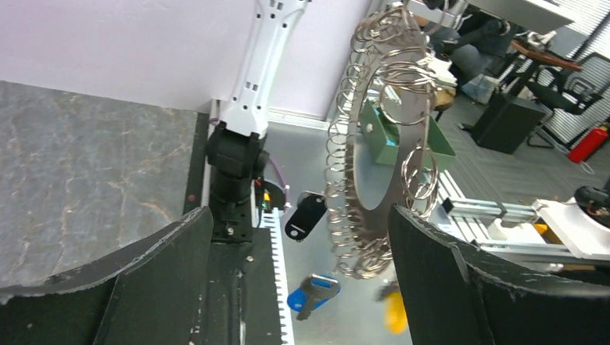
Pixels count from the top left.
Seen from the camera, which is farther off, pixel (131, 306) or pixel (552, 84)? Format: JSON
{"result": "pixel (552, 84)"}
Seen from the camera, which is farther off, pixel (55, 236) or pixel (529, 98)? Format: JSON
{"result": "pixel (529, 98)"}
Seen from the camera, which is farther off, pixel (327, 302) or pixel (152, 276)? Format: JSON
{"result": "pixel (327, 302)"}
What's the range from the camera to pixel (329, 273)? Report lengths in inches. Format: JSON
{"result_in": 21}
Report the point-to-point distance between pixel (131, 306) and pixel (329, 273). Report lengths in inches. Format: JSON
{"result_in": 19}
